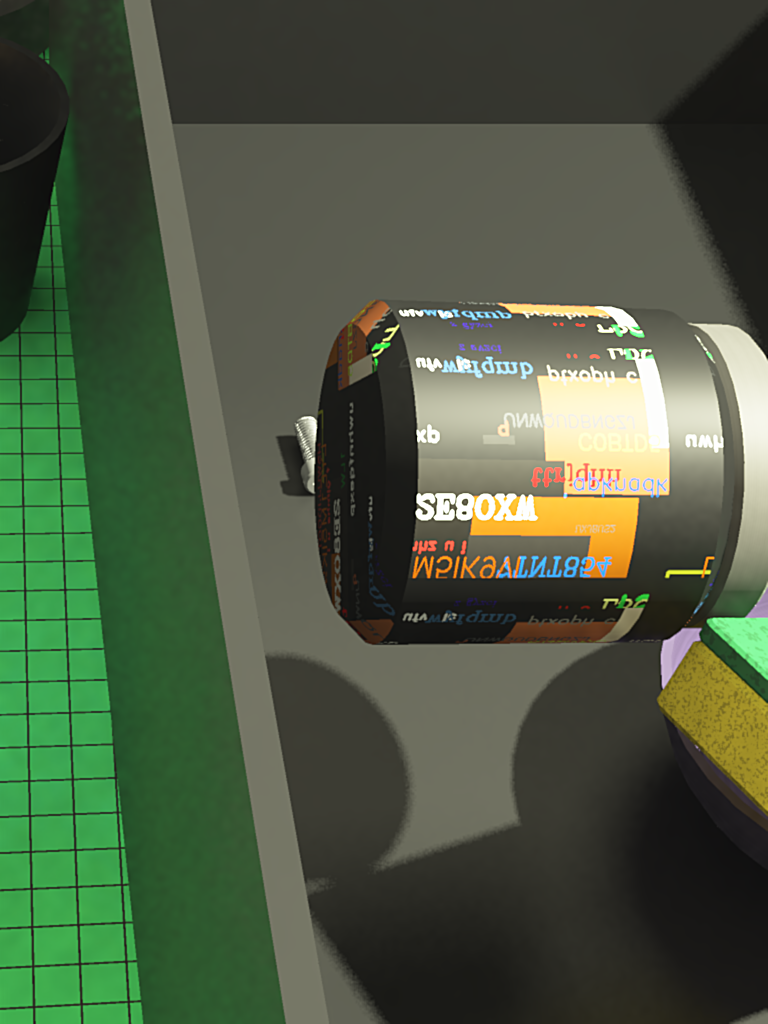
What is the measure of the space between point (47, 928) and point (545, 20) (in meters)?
0.43

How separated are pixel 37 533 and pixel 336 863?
6.15 inches

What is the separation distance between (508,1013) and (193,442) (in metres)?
0.24

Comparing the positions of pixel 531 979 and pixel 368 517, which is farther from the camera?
pixel 531 979

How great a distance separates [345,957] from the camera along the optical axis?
0.56 metres

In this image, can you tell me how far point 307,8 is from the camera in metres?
0.80

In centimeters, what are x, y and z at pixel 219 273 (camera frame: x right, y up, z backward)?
(-6.1, 8.8, -76.2)

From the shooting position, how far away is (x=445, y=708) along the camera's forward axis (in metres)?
0.63

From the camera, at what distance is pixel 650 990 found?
565 millimetres

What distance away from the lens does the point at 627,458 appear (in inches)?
18.98

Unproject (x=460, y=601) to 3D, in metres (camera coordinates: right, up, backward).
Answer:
(0.018, -0.021, -0.485)

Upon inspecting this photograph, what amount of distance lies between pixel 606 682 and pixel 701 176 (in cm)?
28.2

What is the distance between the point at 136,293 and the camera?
48.1 centimetres

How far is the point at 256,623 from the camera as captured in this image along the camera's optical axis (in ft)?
1.15

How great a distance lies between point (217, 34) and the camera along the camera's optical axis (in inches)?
31.44

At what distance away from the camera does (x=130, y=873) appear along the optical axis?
565mm

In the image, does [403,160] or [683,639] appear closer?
[683,639]

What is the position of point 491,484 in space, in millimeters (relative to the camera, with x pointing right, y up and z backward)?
(25, 6, -473)

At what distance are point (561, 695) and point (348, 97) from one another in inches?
11.92

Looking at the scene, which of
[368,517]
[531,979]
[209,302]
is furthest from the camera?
[209,302]

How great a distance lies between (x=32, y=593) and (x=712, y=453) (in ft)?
0.81

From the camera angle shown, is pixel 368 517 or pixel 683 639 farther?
pixel 683 639

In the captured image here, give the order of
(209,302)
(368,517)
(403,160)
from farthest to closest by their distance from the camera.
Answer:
(403,160), (209,302), (368,517)
